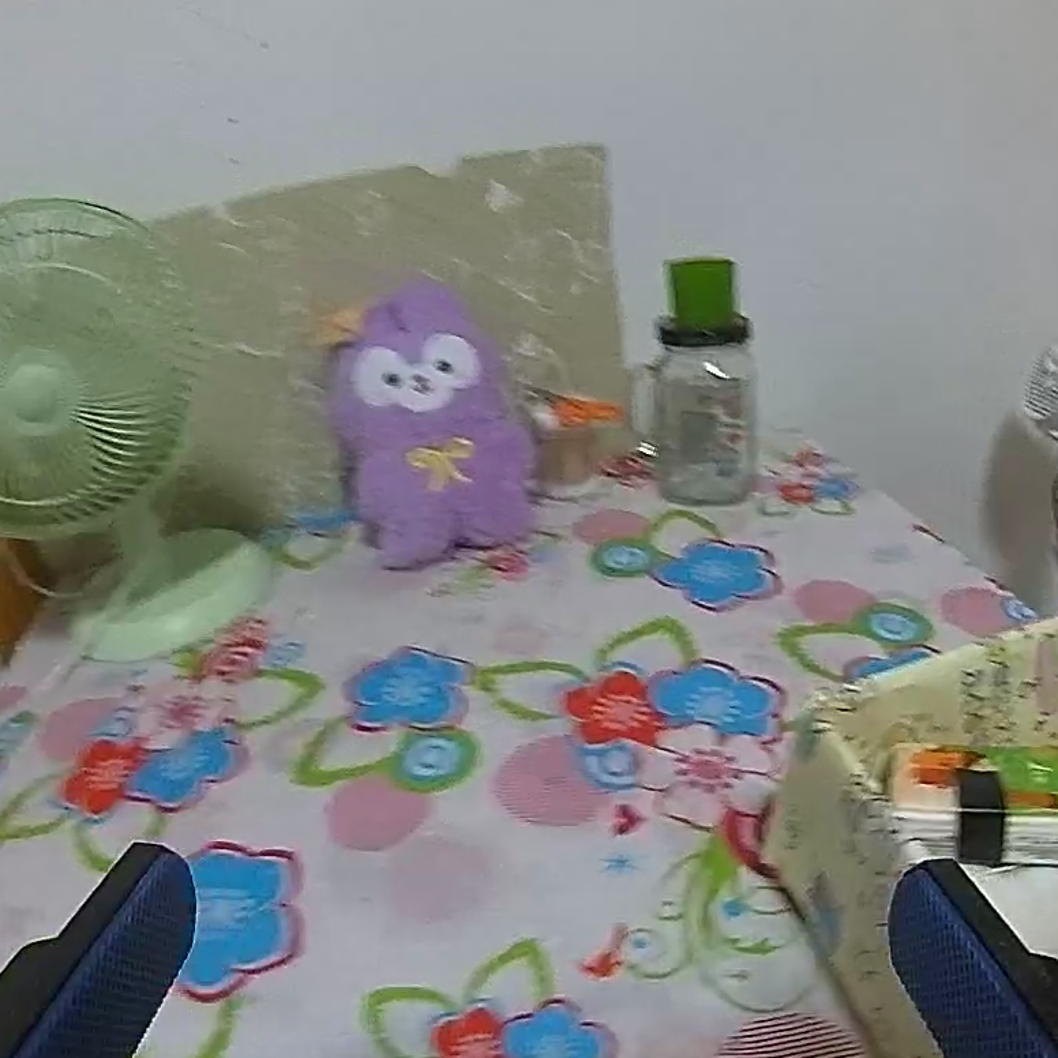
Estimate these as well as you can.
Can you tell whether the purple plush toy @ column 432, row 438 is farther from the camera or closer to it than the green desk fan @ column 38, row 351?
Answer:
Farther.
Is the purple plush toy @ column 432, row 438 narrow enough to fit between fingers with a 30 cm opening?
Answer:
Yes.
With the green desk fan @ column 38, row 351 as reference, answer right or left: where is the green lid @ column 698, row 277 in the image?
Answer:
Right.
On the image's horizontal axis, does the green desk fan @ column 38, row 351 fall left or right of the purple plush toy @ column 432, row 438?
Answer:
Left.
